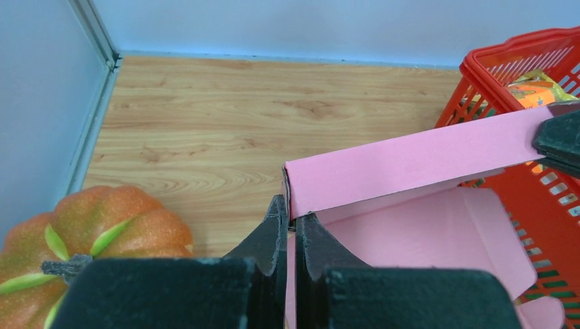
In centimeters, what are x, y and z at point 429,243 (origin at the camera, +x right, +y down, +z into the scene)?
(8.6, 4.9, 18.8)

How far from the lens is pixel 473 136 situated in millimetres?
125

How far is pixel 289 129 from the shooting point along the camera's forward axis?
61.6 cm

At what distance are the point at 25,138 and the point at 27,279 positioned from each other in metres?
0.255

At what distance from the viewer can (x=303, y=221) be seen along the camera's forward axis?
109 mm

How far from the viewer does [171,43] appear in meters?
0.688

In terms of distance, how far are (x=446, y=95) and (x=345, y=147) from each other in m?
0.325

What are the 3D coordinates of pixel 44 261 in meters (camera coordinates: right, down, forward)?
(-0.258, 0.097, 0.301)

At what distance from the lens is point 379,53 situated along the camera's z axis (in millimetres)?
754

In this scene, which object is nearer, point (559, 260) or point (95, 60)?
point (559, 260)

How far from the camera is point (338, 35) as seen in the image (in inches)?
27.69

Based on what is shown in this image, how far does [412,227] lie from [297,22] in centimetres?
60.5

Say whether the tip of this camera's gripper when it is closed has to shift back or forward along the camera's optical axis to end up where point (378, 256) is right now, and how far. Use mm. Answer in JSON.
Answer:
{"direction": "forward", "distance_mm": 37}

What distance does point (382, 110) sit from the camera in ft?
2.214

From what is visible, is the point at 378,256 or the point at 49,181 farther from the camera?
the point at 49,181

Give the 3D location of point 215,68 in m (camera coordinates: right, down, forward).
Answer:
(-0.185, -0.230, 0.684)

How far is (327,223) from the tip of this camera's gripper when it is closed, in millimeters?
49

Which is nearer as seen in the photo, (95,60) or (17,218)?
(17,218)

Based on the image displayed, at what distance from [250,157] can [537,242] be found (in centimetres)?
47.3

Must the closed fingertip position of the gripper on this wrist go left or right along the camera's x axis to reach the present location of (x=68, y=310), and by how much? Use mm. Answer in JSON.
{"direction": "left", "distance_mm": 22}

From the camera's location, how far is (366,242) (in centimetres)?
18.8

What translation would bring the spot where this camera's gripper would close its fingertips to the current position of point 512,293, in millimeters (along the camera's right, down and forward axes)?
(132, 58, 25)

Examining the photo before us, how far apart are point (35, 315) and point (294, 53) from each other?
67.1 cm

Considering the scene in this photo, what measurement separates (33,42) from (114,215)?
0.353 m

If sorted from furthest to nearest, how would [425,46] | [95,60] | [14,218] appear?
[425,46]
[95,60]
[14,218]

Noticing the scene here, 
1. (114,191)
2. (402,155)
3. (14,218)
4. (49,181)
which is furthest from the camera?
(49,181)

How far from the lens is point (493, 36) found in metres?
0.735
